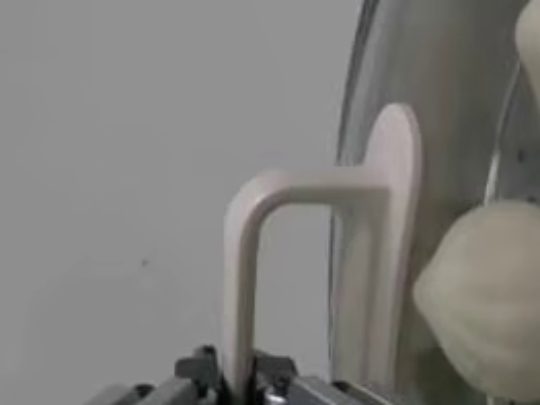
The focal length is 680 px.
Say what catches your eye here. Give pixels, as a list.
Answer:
- round glass lid [397, 48]

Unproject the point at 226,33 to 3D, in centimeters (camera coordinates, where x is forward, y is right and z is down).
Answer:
(52.1, -3.5, -13.0)

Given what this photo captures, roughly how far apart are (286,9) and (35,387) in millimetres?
369

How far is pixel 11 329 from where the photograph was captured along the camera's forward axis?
53.7 cm

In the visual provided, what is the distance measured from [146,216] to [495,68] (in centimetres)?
32.1

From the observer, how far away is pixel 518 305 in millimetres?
252

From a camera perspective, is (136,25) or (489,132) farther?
(136,25)

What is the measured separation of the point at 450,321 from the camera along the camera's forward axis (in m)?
0.267

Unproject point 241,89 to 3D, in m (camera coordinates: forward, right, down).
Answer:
(0.530, -0.024, -0.088)

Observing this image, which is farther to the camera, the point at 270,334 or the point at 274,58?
the point at 270,334

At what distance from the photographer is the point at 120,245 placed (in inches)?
21.17

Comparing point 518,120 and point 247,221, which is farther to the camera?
point 518,120

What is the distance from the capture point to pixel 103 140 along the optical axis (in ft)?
1.713

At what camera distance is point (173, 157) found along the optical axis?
53.2cm

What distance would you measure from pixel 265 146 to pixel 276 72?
0.191ft

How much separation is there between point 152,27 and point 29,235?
0.191m

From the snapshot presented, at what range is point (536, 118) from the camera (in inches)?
11.48

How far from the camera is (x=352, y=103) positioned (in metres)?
0.305
